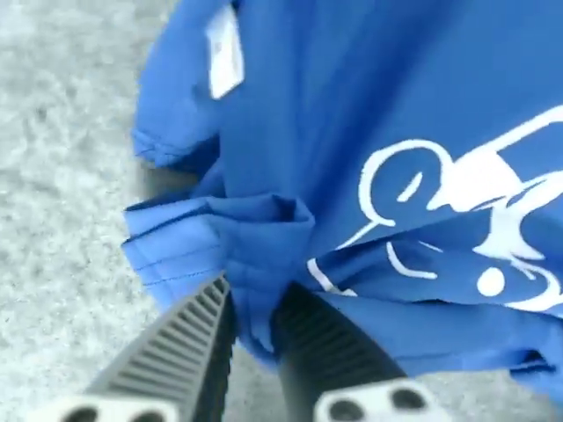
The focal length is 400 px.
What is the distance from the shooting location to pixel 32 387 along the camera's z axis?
21.5 centimetres

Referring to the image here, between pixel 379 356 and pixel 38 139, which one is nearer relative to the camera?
pixel 379 356

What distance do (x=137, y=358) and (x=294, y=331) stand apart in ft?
0.130

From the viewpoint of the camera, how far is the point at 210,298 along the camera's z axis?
0.368 feet

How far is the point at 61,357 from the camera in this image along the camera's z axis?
0.204m

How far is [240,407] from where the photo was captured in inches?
8.69

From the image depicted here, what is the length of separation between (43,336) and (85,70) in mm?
134

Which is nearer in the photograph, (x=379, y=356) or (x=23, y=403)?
(x=379, y=356)

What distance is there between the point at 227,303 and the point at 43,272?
114 mm

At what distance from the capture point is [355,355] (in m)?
0.092

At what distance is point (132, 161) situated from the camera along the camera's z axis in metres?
0.157

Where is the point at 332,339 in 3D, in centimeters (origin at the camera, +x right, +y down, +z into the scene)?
(1.3, 3.2, 9.9)

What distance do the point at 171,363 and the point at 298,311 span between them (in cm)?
4.1

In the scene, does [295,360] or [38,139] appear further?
[38,139]

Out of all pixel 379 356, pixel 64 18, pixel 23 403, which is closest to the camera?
pixel 379 356

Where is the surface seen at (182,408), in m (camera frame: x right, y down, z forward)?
(-0.018, 0.037, 0.075)

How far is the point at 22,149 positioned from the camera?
0.155 meters

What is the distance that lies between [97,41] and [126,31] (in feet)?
0.037

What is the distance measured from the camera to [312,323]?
0.354 ft

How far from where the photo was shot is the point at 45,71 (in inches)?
5.58

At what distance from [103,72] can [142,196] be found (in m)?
0.049

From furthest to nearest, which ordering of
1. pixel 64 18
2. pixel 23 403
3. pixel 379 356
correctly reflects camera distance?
pixel 23 403, pixel 64 18, pixel 379 356

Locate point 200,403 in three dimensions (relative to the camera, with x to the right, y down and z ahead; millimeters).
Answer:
(-16, 38, 79)
